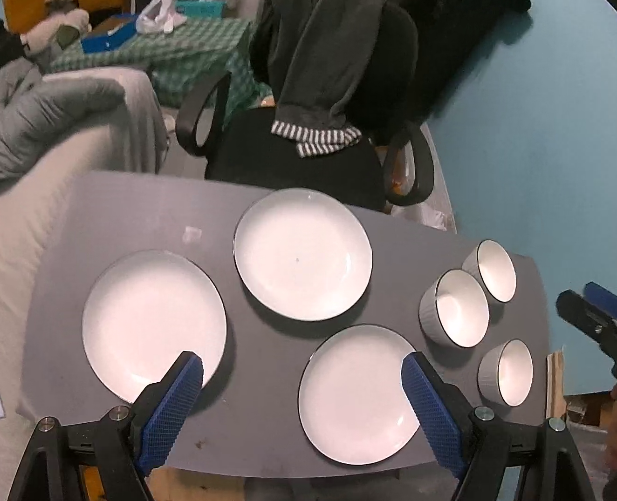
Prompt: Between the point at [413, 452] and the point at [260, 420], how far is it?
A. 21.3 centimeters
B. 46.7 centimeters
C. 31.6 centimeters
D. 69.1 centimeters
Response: A

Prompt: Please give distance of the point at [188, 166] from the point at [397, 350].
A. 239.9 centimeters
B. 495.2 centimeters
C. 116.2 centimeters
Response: C

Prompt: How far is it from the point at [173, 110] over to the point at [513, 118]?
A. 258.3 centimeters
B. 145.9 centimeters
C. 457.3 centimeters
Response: B

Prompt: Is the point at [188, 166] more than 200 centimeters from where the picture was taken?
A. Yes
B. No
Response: B

